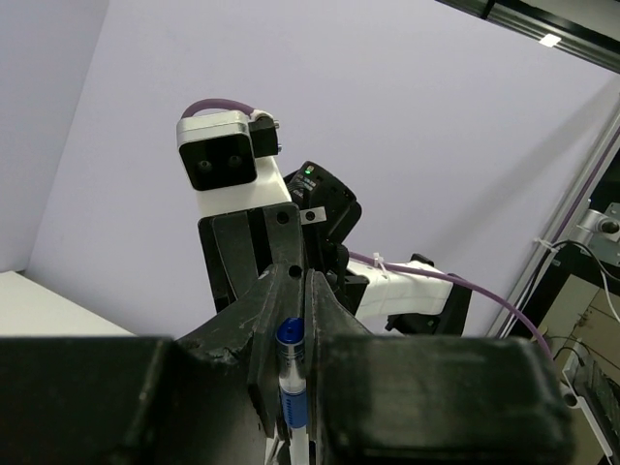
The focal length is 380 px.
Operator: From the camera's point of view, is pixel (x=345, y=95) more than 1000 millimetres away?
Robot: No
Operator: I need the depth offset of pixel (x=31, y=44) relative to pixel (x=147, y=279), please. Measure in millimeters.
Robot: About -184 millimetres
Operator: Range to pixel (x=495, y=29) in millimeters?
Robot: About 678 millimetres
